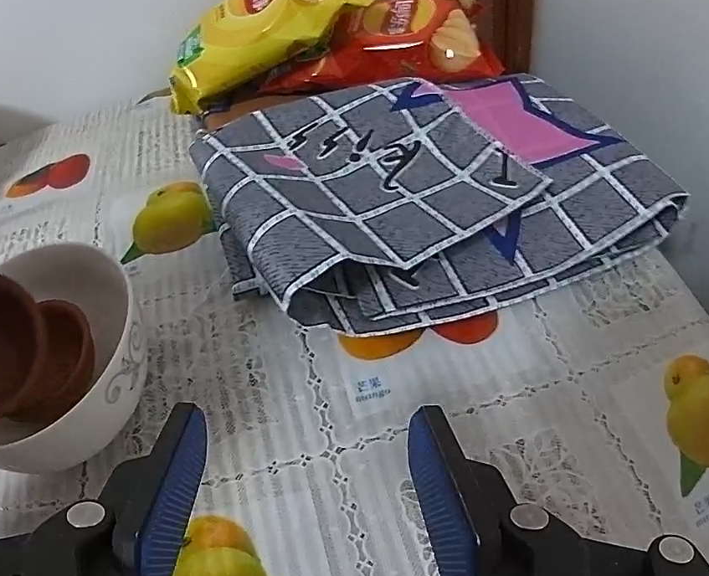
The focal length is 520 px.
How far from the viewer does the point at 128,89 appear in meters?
0.485

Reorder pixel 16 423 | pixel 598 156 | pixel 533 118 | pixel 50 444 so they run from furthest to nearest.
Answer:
pixel 533 118 > pixel 598 156 > pixel 16 423 > pixel 50 444

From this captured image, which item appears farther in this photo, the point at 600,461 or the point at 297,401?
the point at 297,401

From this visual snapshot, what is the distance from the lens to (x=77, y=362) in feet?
0.691

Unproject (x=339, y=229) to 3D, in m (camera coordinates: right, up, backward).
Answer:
(-0.007, 0.028, -0.245)

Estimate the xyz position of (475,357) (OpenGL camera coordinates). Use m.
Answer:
(0.060, -0.034, -0.248)

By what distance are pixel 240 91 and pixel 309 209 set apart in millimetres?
221

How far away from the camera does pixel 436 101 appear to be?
0.322 metres

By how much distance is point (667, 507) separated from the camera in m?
0.182

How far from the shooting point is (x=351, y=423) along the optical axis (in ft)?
0.760

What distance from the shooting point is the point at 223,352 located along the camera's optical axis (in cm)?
26.0

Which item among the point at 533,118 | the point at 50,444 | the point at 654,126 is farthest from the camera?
the point at 654,126

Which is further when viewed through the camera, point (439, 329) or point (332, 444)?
point (439, 329)

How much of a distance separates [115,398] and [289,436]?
8.0 cm

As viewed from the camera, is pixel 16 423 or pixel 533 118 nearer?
pixel 16 423

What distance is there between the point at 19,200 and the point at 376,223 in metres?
0.314

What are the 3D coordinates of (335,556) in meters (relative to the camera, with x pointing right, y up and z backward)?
(-0.006, -0.110, -0.191)

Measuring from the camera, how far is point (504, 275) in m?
0.262

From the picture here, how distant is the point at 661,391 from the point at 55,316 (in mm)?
302

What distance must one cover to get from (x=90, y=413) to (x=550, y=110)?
326 mm

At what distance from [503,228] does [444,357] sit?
82mm

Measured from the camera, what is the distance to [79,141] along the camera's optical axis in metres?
0.427

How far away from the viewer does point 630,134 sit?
430 millimetres
